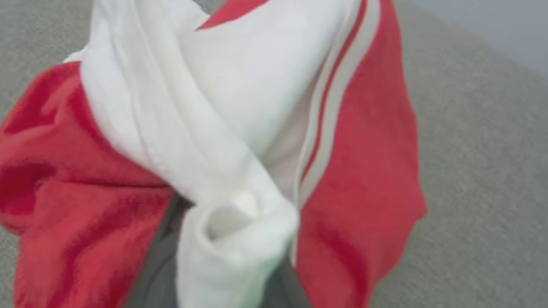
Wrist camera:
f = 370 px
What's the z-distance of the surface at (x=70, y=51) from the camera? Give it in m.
0.241 m
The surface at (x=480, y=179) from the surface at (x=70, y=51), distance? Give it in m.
0.276 m
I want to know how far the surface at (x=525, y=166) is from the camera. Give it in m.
0.236 m
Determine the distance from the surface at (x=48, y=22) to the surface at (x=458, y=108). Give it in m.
0.300 m
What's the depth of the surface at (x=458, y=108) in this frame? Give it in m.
0.255 m
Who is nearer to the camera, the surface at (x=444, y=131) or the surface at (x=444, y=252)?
The surface at (x=444, y=252)
